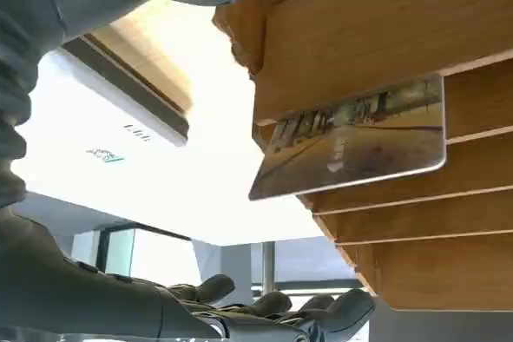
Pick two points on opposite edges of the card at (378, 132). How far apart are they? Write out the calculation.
Actual size: about 5.6 cm
Endpoints: (265, 154), (445, 120)
Size in the image = sqrt((445 - 265)^2 + (154 - 120)^2) = 183 px
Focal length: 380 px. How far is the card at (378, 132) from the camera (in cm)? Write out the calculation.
Distance from the camera = focal length * actual size / size in the image = 380 * 5.6 / 183 = 11.6 cm
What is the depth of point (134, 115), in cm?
24.0
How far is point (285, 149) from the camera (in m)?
0.122
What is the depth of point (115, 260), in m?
3.605
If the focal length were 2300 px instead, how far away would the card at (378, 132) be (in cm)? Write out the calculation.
Distance from the camera = focal length * actual size / size in the image = 2300 * 5.6 / 183 = 70.4 cm
